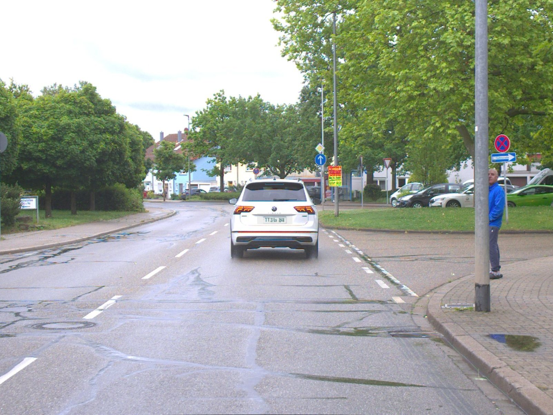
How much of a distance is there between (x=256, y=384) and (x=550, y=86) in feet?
114

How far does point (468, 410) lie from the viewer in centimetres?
812

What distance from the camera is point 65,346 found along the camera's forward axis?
36.8 feet

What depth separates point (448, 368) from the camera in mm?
10097

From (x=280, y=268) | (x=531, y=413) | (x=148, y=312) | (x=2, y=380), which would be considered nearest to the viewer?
(x=531, y=413)

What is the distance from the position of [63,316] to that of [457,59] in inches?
1086

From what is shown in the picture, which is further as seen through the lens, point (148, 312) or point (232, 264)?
point (232, 264)

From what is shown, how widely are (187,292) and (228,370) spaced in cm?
720

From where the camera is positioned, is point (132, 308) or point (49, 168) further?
point (49, 168)

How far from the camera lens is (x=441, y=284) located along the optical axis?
18108mm

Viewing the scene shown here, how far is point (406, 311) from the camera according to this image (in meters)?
14.2

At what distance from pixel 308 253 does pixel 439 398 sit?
1720 cm

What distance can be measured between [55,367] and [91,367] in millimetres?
312

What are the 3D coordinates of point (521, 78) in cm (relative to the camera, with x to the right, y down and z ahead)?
(884, -462, 4293)

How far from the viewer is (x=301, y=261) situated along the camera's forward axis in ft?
76.5

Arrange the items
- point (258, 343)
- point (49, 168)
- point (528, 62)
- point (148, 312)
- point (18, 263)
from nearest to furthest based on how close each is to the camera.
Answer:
point (258, 343) < point (148, 312) < point (18, 263) < point (528, 62) < point (49, 168)

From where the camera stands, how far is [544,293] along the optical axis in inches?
620

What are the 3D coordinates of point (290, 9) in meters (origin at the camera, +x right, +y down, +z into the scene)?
(0.60, -8.17, 49.23)

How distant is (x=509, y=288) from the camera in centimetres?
1643

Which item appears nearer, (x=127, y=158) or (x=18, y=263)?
(x=18, y=263)

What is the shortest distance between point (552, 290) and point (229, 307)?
14.6ft

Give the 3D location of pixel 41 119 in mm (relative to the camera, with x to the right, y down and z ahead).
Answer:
(-9823, -3676, 49392)

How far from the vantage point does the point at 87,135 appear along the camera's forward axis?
4957cm
